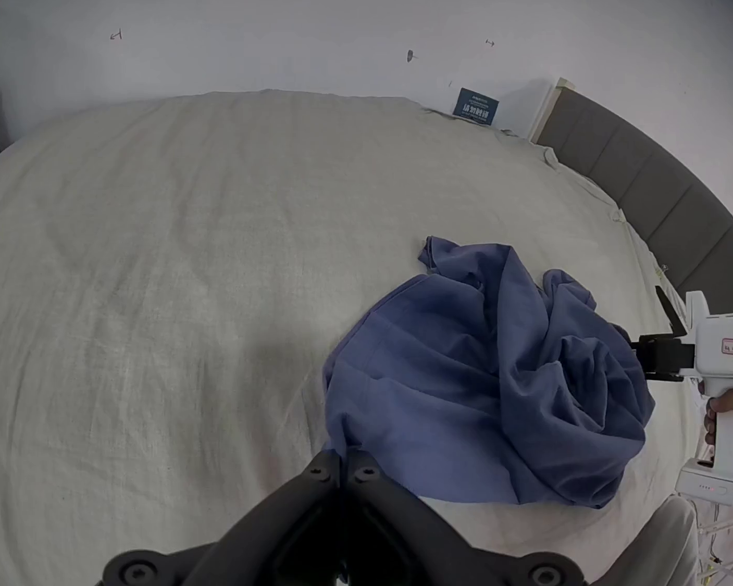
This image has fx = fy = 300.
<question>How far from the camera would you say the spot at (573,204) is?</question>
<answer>It's about 0.606 m away.</answer>
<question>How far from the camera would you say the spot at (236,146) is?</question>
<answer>It's about 0.407 m away.</answer>
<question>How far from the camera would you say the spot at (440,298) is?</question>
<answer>It's about 0.259 m away.</answer>
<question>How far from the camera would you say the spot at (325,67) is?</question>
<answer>It's about 0.798 m away.</answer>
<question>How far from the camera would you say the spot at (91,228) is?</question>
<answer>It's about 0.238 m away.</answer>
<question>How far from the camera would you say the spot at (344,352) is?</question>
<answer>It's about 0.217 m away.</answer>
